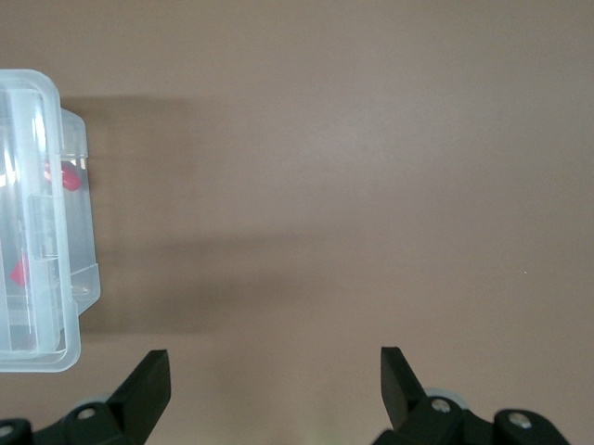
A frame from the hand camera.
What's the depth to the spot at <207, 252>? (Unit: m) 0.631 meters
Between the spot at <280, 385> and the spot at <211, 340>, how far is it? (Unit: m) 0.152 meters
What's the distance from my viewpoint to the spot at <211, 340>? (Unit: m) 0.650 meters
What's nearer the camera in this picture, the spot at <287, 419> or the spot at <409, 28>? The spot at <409, 28>
